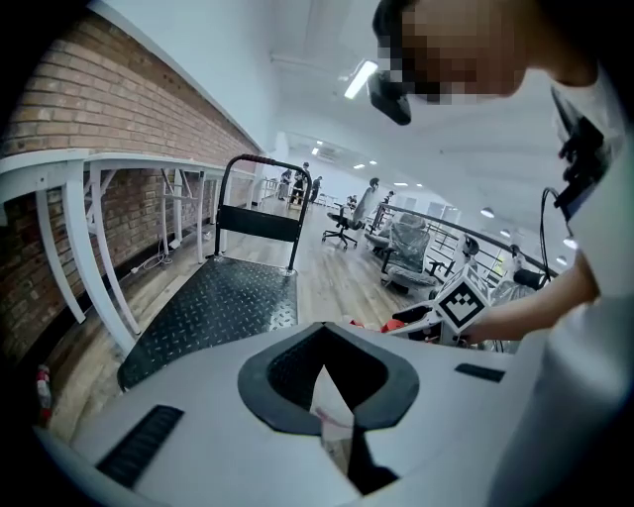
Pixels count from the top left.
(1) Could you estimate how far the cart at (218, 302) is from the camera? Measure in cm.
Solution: 59
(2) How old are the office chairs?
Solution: The photo can't show that.
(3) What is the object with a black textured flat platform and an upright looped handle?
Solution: A platform cart.
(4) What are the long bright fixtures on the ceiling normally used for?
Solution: Lighting the room.
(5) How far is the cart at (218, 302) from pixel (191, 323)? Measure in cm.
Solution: 16
